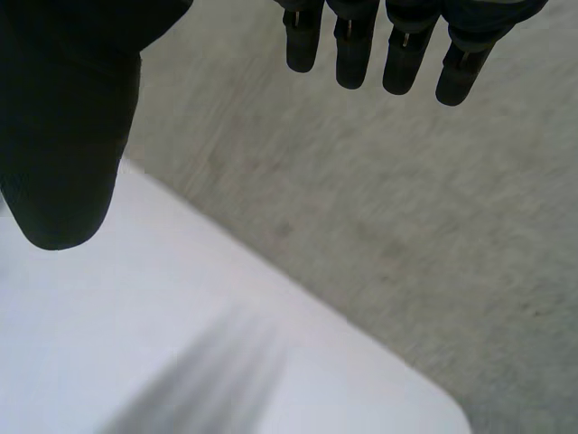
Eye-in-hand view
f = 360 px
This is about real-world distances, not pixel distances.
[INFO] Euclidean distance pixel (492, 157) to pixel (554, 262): 19.7 cm
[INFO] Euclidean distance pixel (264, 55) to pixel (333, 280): 43.1 cm
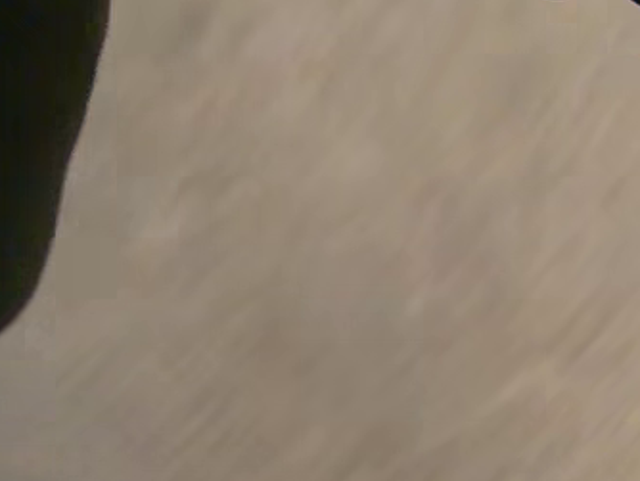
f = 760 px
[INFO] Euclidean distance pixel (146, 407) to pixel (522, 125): 41.8 cm
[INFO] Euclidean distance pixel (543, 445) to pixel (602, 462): 9.3 cm
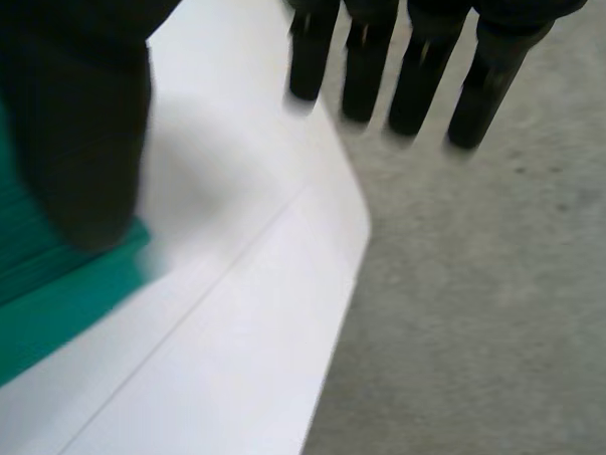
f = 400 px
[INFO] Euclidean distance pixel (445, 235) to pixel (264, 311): 39.4 cm
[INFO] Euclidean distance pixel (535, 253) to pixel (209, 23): 50.6 cm
